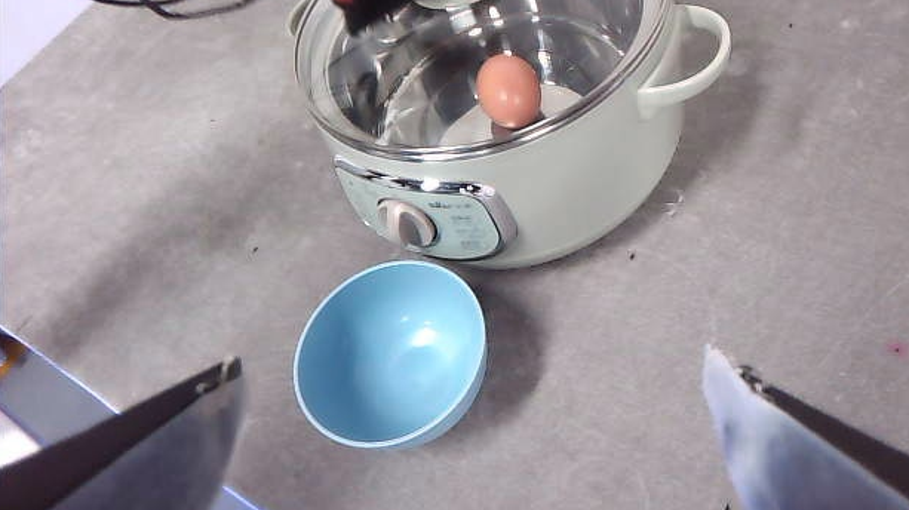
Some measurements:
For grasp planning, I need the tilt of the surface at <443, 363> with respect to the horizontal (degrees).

19

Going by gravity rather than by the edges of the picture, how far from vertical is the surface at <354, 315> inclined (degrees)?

23

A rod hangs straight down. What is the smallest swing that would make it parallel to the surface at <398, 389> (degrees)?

84

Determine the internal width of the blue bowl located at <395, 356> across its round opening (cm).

11.0

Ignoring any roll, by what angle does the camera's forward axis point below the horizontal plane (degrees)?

54

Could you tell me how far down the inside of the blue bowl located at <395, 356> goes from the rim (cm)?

4.6

